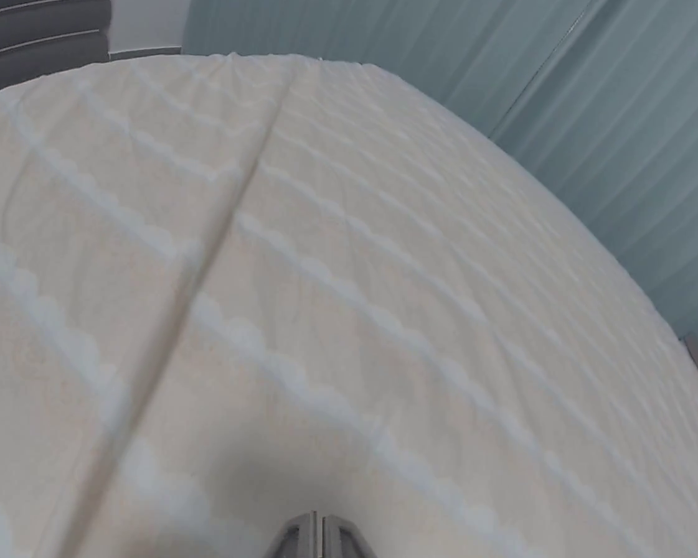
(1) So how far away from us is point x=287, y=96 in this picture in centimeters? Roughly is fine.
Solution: roughly 44 cm
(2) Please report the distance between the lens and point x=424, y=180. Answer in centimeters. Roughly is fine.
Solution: roughly 42 cm
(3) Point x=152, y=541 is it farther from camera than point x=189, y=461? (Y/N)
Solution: N
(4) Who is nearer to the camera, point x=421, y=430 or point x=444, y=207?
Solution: point x=421, y=430
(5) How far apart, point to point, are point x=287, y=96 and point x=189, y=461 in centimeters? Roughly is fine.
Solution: roughly 47 cm
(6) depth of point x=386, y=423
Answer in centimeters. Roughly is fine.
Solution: roughly 16 cm
